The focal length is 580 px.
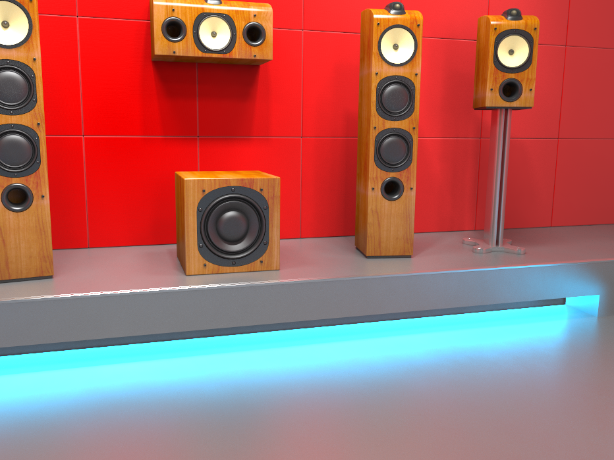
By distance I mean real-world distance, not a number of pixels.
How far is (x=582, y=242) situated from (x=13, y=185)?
2554 mm

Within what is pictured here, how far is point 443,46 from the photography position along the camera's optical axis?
9.78 feet

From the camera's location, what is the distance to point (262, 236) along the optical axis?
2.20m

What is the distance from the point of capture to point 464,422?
1.62m

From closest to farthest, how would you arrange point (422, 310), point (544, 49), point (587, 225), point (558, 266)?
point (422, 310)
point (558, 266)
point (544, 49)
point (587, 225)

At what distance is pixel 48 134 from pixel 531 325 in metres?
2.19

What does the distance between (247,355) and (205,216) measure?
52cm

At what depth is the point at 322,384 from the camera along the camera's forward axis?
1834 millimetres

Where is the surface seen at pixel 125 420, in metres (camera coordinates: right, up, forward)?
(-0.50, -0.52, 1.59)

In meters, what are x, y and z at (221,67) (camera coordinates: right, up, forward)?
(-0.39, 0.74, 2.66)

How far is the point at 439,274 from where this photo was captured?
2.27 m

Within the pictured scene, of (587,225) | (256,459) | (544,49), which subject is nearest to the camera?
(256,459)

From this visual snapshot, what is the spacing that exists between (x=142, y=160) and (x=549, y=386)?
6.14ft

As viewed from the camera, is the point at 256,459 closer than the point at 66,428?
Yes

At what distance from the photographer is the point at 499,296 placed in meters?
2.38

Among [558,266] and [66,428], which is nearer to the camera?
[66,428]

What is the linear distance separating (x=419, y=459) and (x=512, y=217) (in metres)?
2.14

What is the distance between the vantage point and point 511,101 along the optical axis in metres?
2.52

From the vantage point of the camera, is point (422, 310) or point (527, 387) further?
point (422, 310)

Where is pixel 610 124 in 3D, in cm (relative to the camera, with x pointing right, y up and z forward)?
(174, 61, 338)

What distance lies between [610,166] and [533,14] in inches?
39.8

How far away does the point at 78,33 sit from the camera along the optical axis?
2455mm

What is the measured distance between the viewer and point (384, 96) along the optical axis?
2.37 m
